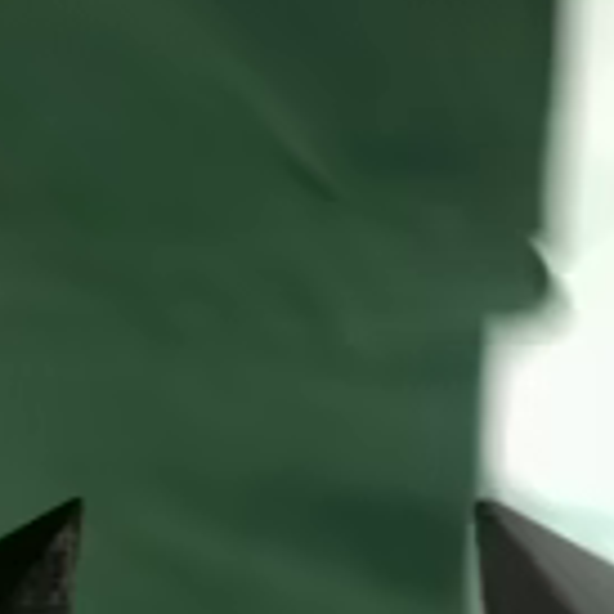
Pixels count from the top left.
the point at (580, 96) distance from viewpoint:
19.1 centimeters.
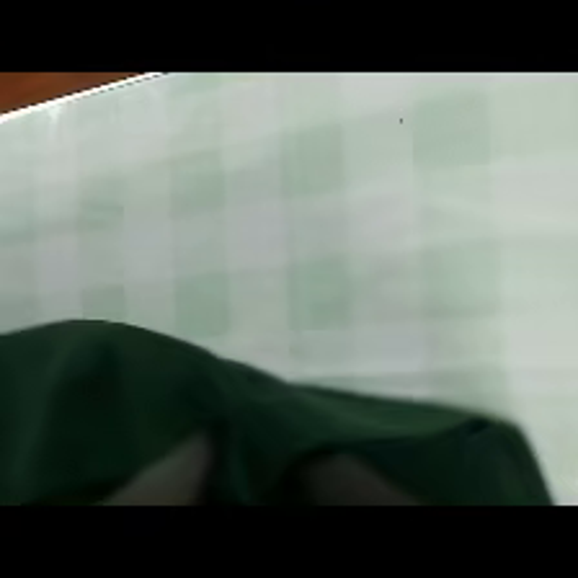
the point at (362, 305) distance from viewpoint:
34.3 centimeters.
